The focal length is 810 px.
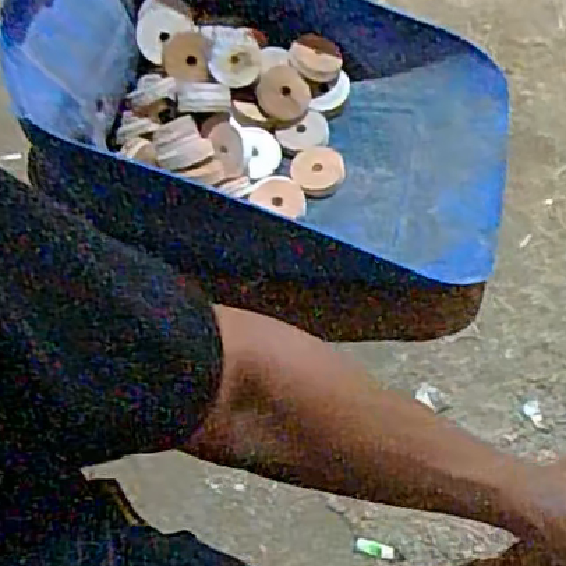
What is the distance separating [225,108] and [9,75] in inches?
7.99

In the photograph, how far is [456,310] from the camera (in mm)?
715

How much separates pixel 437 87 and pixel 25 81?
0.38 metres

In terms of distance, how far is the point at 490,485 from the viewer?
0.49 m

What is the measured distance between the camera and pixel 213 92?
0.79 m

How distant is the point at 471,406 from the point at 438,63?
13.84 inches

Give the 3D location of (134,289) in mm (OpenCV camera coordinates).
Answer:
(-61, 3, 356)

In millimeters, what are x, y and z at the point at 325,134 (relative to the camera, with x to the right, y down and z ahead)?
(45, -148, 826)

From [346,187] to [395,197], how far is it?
4.9 cm

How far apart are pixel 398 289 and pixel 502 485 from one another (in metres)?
0.23

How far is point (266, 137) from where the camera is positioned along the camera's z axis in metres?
0.81

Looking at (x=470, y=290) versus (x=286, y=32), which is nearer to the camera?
(x=470, y=290)

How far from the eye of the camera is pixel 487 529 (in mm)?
641

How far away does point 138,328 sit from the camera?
0.37 metres

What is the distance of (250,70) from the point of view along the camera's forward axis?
80.9 cm

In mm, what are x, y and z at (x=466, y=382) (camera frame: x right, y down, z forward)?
(161, 88, 697)

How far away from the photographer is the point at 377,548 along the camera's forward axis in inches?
25.61

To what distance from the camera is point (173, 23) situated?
0.81m

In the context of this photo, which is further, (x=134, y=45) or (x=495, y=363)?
(x=134, y=45)

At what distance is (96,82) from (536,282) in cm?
42.0

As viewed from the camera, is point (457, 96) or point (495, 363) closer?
point (495, 363)
